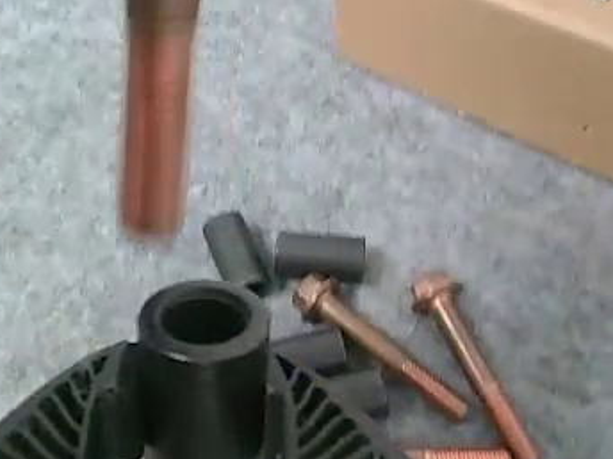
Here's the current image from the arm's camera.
1. I'm trying to figure out if the surface at (467, 335) or the black sleeve at (198, 401) is closer to the camera. Which?
the black sleeve at (198, 401)
2. What is the depth value of the surface at (9, 221)?
approx. 33.8 centimetres
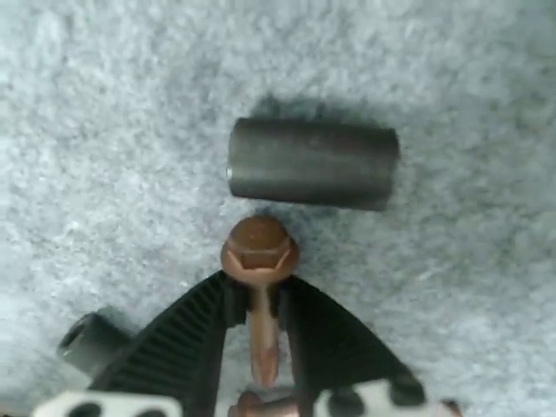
3. I'm trying to figure out if the grey carpet at (468, 304) or the dark sleeve at (314, 164) is closer to the camera. Which?
the dark sleeve
4. What is the depth value of the copper bolt at (260, 247)?
approx. 10.1 centimetres
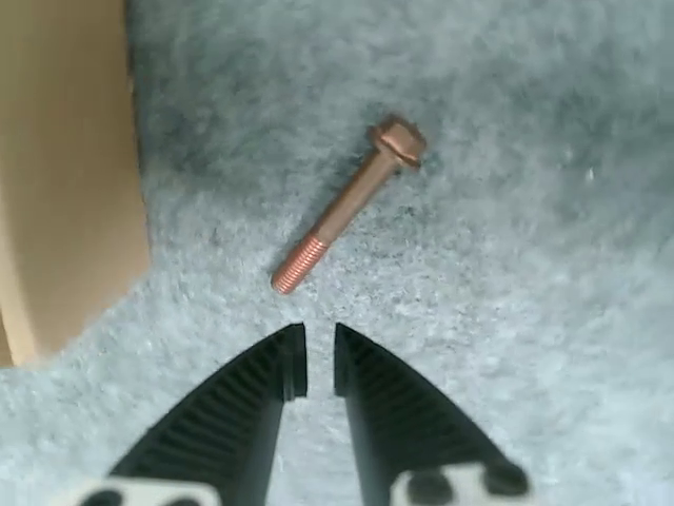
5. I'm trying to figure out if the copper bolt at (348, 206) or the surface at (400, 451) is closer to the camera. Which?
the surface at (400, 451)
6. What is the depth value of the surface at (225, 414)?
approx. 9.5 centimetres
